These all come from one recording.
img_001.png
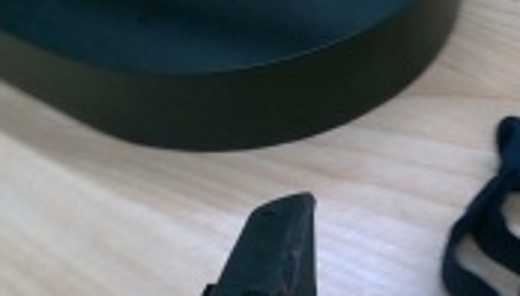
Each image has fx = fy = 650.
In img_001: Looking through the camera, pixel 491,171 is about 17cm away.
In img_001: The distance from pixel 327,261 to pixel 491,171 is 5cm.
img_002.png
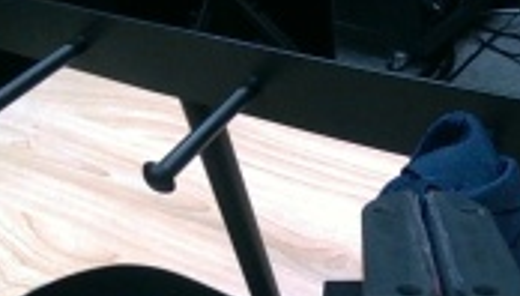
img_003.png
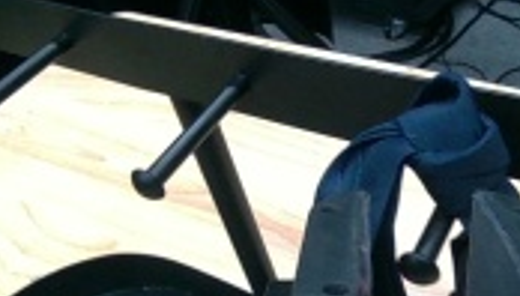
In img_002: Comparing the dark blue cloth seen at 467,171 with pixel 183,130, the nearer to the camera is the dark blue cloth seen at 467,171.
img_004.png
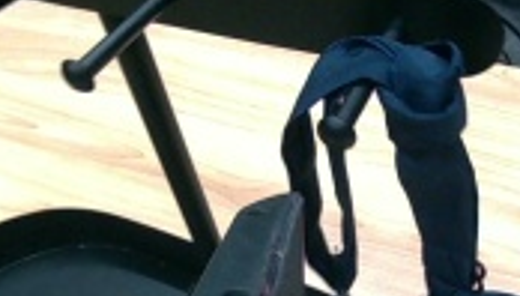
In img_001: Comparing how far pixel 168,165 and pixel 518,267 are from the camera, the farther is pixel 168,165.
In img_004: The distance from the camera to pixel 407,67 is 14cm.
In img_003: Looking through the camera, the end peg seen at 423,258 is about 10cm away.
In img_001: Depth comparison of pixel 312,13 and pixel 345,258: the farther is pixel 312,13.
